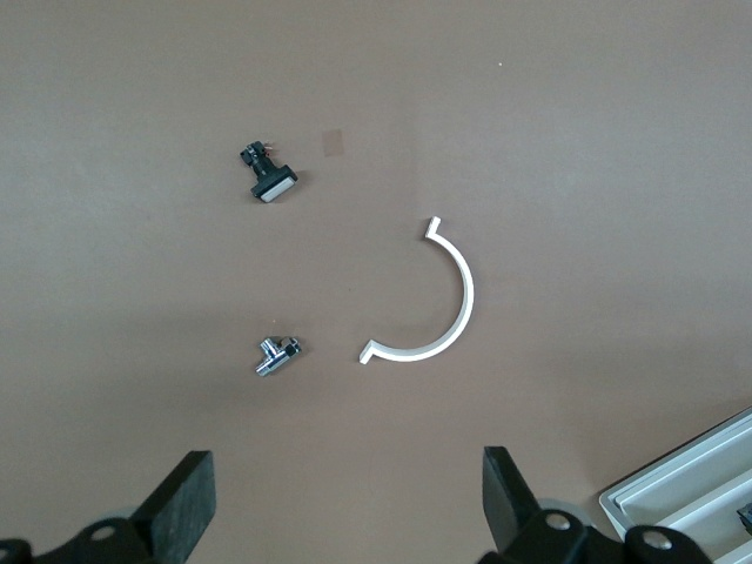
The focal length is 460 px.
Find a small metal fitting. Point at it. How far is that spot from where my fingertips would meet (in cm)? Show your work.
Where the fingertips would meet: at (351, 459), depth ≈ 16.4 cm
Small metal fitting: at (280, 349), depth ≈ 54.5 cm
Ahead = object depth - fingertip depth = 54.5 - 16.4 = 38.1 cm
Right of the fingertips ≈ -10.8 cm
Down from the fingertips ≈ 1.2 cm
Total distance = √(ahead² + right² + down²) = √(38.1² + (-10.8)² + 1.2²) = 39.6 cm
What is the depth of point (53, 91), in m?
0.515
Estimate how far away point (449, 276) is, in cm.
55.4
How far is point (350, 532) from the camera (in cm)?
59.3
